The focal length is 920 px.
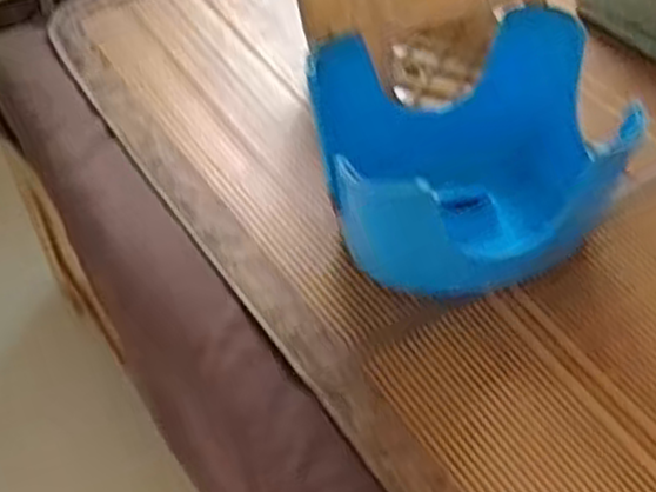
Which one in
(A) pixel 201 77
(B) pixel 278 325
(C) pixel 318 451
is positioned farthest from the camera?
(A) pixel 201 77

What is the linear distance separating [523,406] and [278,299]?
275 millimetres

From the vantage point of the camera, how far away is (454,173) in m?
1.035

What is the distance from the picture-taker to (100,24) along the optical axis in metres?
1.317

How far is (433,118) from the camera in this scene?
1.030 m

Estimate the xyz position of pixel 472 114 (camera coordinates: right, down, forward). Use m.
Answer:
(0.163, -0.148, 1.028)

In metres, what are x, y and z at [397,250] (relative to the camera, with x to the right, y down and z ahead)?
(0.070, 0.004, 0.913)

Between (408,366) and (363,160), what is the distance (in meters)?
0.225

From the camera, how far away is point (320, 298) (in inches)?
38.33

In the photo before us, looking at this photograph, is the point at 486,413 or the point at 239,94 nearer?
the point at 486,413

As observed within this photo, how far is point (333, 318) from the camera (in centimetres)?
95.4

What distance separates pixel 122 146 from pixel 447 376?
495 mm

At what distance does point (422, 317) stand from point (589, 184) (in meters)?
0.220

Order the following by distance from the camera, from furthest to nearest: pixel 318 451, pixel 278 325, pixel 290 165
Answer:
pixel 290 165 → pixel 278 325 → pixel 318 451

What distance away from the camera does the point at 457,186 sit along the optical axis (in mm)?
1028

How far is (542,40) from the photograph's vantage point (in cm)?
100.3

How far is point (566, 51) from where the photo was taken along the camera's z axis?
1001mm

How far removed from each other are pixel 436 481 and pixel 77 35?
80.9 cm

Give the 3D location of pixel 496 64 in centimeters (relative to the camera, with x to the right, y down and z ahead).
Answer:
(19.0, -20.5, 102.1)

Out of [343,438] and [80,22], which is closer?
[343,438]

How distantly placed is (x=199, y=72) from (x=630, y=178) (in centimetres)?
58.1

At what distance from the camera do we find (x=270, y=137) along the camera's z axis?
3.780ft

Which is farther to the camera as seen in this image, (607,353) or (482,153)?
(482,153)
